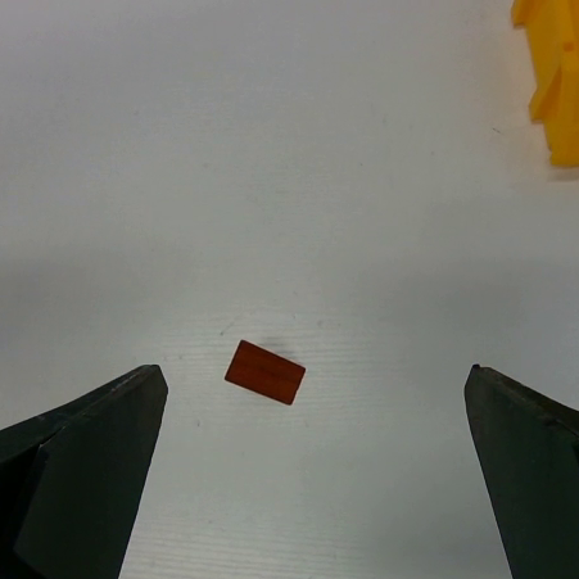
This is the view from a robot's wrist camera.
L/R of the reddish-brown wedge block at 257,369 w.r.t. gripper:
Left
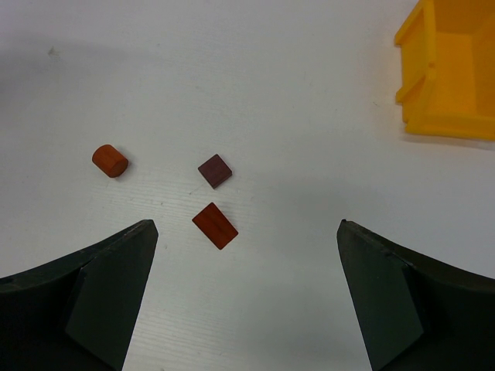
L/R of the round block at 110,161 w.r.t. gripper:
Left
